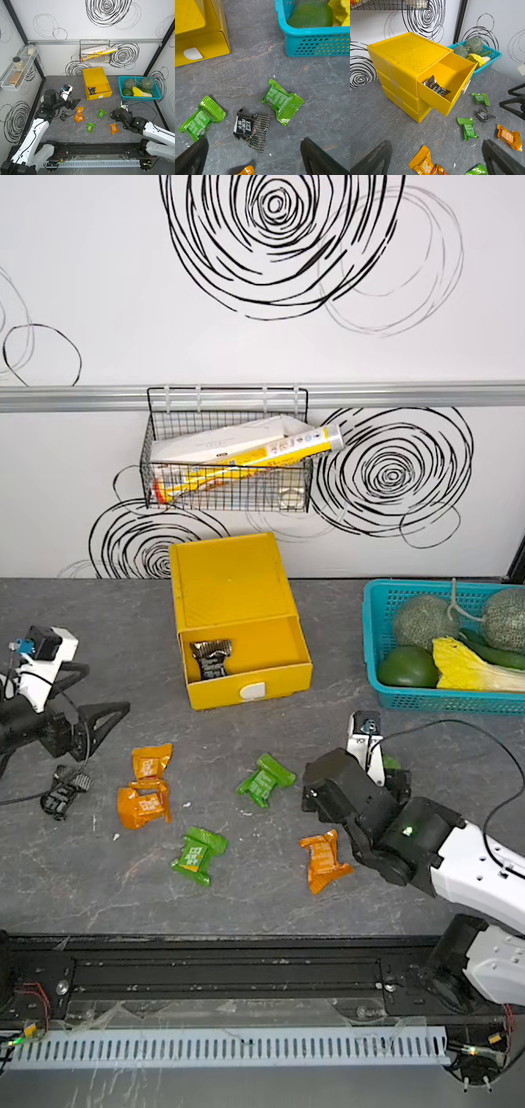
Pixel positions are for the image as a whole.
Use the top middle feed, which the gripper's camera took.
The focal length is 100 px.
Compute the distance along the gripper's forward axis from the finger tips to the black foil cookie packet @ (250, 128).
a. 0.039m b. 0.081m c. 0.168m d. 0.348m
b
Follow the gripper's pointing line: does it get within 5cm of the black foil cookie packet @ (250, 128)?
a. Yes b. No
b
